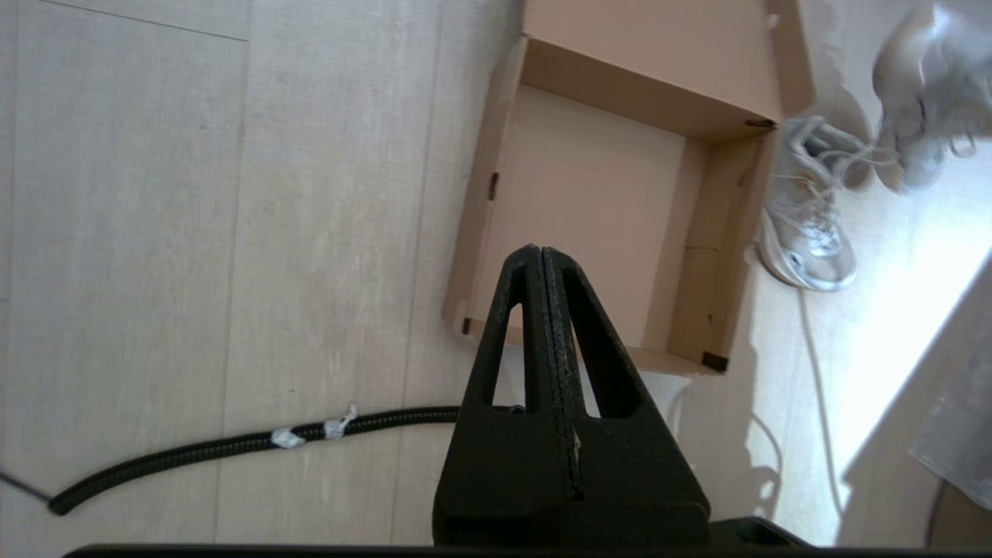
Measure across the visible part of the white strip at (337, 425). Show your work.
True size ≈ 4.5 cm
Edge pixels: (325, 436), (356, 411)
Apparent size = sqrt((356 - 325)^2 + (436 - 411)^2) = 40 px
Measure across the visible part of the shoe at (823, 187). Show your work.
True size ≈ 22.0 cm
Edge pixels: (790, 283), (843, 132)
Apparent size = sqrt((843 - 790)^2 + (283 - 132)^2) = 160 px
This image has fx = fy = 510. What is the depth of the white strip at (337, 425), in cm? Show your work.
Distance from the camera = focal length * true size / apparent size = 510 * 4.5 / 40 = 57.4 cm
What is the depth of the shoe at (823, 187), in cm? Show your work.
Distance from the camera = focal length * true size / apparent size = 510 * 22.0 / 160 = 70.1 cm
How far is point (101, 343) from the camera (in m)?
0.531
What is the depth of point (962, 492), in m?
0.909
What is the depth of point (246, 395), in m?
0.578
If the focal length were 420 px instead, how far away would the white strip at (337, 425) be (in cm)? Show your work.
Distance from the camera = focal length * true size / apparent size = 420 * 4.5 / 40 = 47.2 cm
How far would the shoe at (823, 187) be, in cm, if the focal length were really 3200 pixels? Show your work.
Distance from the camera = focal length * true size / apparent size = 3200 * 22.0 / 160 = 440.0 cm
